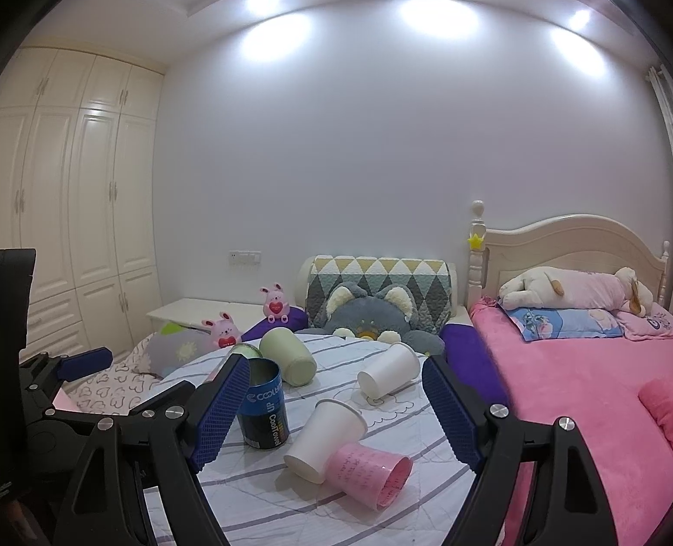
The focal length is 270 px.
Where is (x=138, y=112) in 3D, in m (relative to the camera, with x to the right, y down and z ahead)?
(-1.567, -1.325, 1.388)

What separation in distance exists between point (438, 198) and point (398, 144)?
330 millimetres

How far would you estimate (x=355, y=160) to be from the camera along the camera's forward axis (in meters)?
1.262

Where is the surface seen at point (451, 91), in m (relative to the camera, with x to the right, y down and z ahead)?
(0.589, -0.947, 1.049)

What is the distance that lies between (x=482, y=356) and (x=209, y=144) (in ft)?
6.152

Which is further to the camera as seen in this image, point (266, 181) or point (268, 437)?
point (266, 181)

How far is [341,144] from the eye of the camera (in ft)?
4.147

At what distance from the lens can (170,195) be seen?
1637 mm

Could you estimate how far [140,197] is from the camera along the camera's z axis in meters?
1.600

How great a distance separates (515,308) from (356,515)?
108.4 cm

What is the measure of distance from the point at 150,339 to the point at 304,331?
94.0cm

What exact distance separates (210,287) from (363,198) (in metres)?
1.160

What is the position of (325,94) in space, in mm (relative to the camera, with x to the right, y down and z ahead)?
(-58, -983, 1224)

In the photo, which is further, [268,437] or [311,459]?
[268,437]

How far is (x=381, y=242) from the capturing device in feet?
4.311

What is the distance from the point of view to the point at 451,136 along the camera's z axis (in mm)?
1106

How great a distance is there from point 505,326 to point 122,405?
1.689m

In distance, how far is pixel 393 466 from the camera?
19.1 centimetres

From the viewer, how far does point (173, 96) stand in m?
1.497

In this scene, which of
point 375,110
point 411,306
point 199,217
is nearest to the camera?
point 411,306

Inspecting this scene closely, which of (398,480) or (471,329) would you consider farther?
(471,329)

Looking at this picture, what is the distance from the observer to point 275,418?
276mm

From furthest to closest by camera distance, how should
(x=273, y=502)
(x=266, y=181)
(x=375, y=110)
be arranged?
(x=266, y=181) > (x=375, y=110) > (x=273, y=502)
